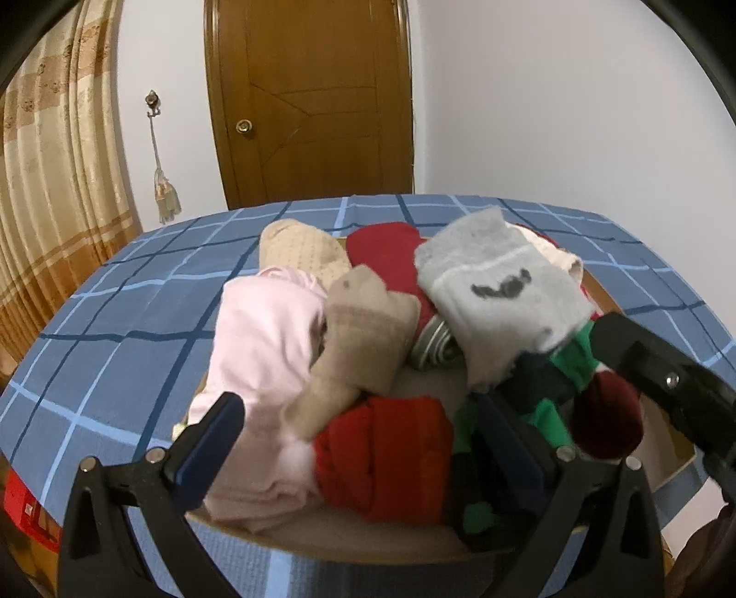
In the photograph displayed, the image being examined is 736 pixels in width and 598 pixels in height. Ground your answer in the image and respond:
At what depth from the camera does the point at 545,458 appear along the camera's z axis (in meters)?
0.061

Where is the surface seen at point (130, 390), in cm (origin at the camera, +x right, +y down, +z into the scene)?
(-19.1, 6.3, 17.2)

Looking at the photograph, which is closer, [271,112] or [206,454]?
[206,454]

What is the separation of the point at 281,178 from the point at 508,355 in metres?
1.299

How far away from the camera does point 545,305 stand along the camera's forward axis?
0.113 meters

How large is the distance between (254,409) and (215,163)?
1.246 m

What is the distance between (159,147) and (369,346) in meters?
1.329

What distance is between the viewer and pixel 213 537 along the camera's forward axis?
98mm

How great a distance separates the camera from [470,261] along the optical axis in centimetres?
14.0

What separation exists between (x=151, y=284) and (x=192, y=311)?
13.4 cm

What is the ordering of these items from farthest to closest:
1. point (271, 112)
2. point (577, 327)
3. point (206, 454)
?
point (271, 112)
point (577, 327)
point (206, 454)

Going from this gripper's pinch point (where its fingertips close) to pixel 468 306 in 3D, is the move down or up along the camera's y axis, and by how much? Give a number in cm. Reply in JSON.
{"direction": "up", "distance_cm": 3.9}

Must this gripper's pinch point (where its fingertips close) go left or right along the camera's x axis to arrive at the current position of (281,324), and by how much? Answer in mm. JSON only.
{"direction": "left", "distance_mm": 42}

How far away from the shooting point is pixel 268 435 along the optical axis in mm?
125

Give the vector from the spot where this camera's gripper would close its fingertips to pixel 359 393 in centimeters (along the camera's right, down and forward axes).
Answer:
(0.0, 0.2, 0.0)

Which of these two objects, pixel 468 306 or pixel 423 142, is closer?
pixel 468 306

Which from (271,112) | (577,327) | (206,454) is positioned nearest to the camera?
(206,454)

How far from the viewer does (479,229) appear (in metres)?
0.143

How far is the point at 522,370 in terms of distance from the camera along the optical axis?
112 mm

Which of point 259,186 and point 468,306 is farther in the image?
point 259,186

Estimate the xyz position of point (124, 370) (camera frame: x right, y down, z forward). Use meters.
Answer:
(-0.216, 0.051, 0.188)

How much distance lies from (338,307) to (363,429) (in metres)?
0.061

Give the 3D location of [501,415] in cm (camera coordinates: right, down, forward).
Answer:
(4.9, 3.4, 8.4)

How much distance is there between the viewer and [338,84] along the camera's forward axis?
94.4cm

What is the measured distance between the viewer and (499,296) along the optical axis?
0.125m

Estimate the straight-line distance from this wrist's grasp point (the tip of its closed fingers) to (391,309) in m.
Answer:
0.044

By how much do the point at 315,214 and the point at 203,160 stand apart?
93.0 centimetres
